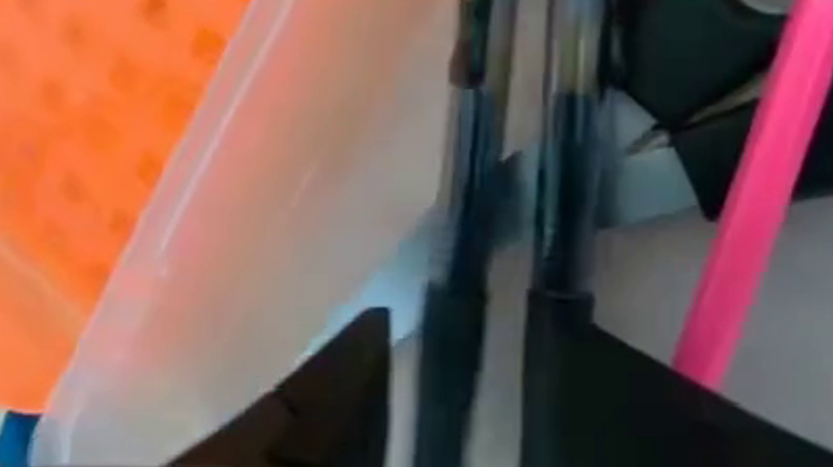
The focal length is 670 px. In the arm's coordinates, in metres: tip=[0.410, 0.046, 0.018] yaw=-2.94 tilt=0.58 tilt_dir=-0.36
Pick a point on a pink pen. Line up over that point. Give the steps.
Pink pen: pixel (769, 152)
Where the gripper would land: (467, 328)
Error right in the picture ≈ 0.044 m
Error up in the picture ≈ 0.029 m
Picture right, in the arm's axes = (cos(yaw), sin(yaw)) = (cos(-2.94), sin(-2.94)) = (-0.980, -0.200)
Picture up, in the arm's axes = (-sin(yaw), cos(yaw)) = (0.200, -0.980)
Move = error right × picture right + error up × picture up = 0.044 × (-0.980, -0.200) + 0.029 × (0.200, -0.980) = (-0.037, -0.037) m
New position = tip + move = (0.410, 0.046) + (-0.037, -0.037) = (0.373, 0.009) m
Length of the move = √((-0.037)² + (-0.037)²) = 0.052 m
Lined up to begin with (within 0.02 m)? 0.052 ≥ 0.02, so no
